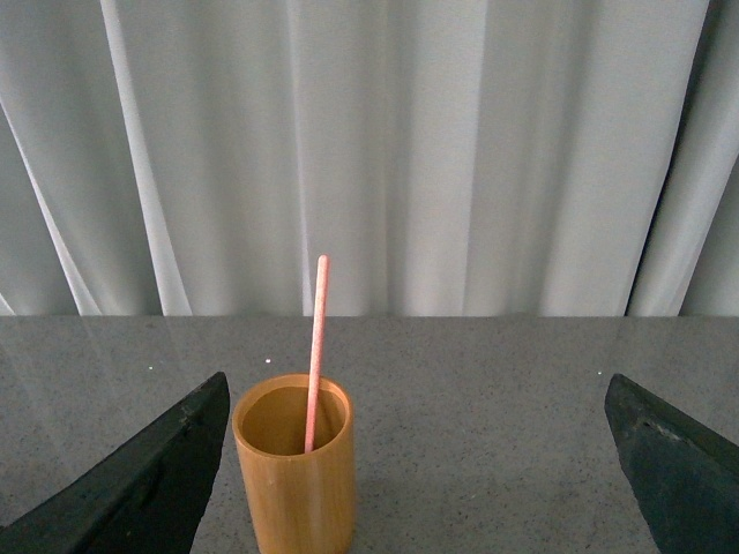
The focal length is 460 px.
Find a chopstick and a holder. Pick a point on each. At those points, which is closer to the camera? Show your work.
Chopstick: pixel (314, 347), depth ≈ 32.2 cm
Holder: pixel (295, 468), depth ≈ 27.8 cm
Compare the depths: 27.8 < 32.2
Closer: holder
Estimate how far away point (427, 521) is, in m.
0.376
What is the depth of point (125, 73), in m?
0.463
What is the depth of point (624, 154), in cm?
52.2
